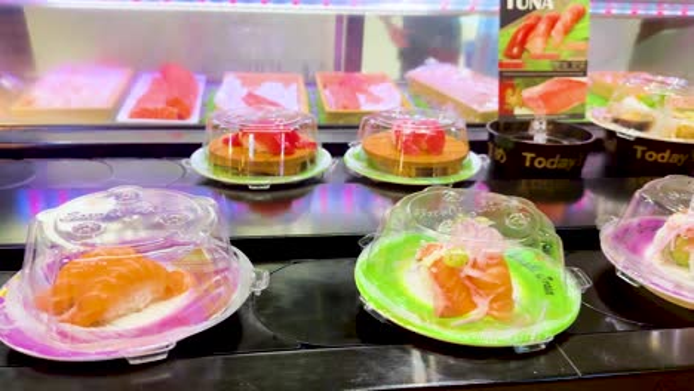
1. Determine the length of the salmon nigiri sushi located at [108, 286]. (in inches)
4.1 inches
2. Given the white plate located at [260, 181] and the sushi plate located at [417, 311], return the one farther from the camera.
the white plate
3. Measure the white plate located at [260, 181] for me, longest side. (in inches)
5.2 inches
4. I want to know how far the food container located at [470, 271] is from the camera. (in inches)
26.9 inches
